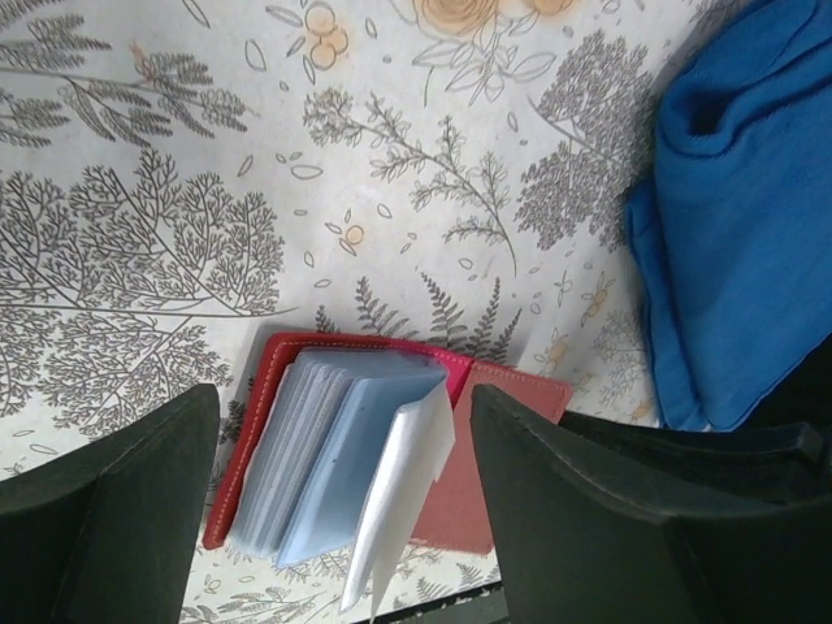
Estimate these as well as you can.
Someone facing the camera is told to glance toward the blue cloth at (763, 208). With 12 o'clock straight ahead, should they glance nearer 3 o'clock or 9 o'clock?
9 o'clock
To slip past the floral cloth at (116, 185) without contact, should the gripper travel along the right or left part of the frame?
right
